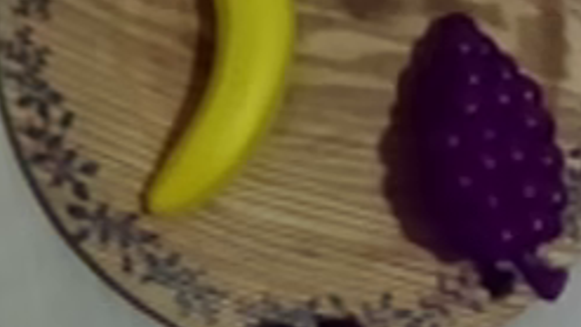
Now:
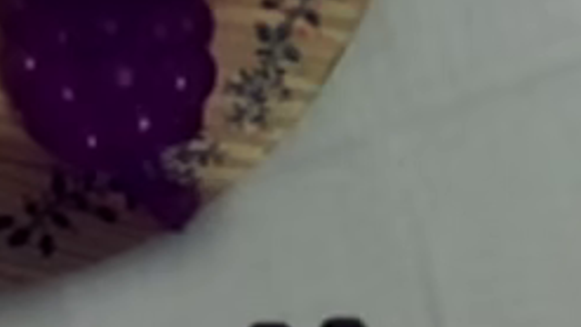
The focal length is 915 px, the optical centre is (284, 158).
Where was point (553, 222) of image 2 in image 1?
out of view
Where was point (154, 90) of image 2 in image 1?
[542, 201]
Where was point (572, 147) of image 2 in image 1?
out of view
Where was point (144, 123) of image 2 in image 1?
[538, 223]
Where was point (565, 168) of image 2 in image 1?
out of view
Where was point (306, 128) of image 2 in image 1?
out of view
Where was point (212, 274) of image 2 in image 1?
out of view
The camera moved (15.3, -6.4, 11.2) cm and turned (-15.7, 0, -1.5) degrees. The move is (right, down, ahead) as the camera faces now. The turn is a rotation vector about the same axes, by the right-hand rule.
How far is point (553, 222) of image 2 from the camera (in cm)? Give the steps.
In image 1: out of view, so can't triangulate
Depth by eye ≈ 37.2 cm
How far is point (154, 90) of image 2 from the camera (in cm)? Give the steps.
In image 1: (542, 201)
Lens distortion: too large to triangulate
Depth by eye ≈ 26.9 cm
